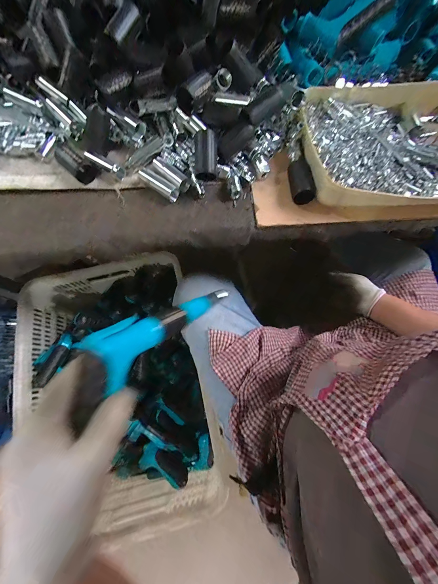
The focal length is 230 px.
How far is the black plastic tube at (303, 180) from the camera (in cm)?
36.5
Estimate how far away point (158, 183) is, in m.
0.36
